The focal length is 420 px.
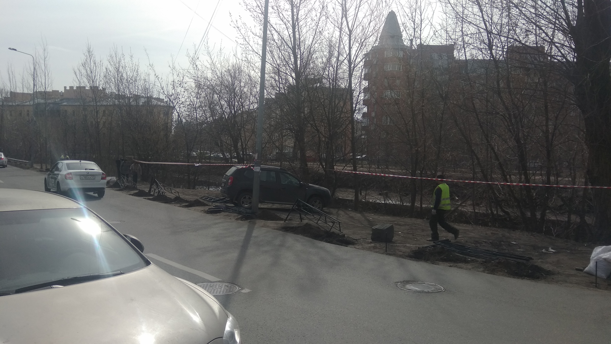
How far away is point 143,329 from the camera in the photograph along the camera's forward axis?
2.51m

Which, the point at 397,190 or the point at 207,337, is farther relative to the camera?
the point at 397,190

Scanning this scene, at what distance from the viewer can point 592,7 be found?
10188 mm

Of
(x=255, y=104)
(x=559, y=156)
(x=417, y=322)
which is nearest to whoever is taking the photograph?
(x=417, y=322)

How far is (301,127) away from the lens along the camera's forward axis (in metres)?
20.8

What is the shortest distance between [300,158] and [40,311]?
19492 mm

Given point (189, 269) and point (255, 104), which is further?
point (255, 104)

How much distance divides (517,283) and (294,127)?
15567mm

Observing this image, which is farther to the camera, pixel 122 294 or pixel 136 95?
pixel 136 95

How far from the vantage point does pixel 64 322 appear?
2482 millimetres

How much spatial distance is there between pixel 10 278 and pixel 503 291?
600 centimetres

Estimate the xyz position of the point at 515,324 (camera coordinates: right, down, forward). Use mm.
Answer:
(2413, 1750, 4875)

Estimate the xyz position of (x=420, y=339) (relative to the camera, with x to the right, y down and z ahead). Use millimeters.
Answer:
(1182, 1725, 4367)

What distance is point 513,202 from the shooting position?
13.9 meters

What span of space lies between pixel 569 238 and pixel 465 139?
4.55 meters

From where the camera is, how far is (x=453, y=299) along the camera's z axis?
18.7 ft

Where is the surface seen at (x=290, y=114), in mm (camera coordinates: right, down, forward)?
(-748, -2849, 21016)

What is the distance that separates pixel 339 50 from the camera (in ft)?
66.1

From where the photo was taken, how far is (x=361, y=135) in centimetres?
2136

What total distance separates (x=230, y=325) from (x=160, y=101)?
31977mm

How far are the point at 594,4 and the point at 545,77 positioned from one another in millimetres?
2122

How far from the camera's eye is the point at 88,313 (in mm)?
2592

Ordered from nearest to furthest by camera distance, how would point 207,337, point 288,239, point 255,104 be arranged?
1. point 207,337
2. point 288,239
3. point 255,104
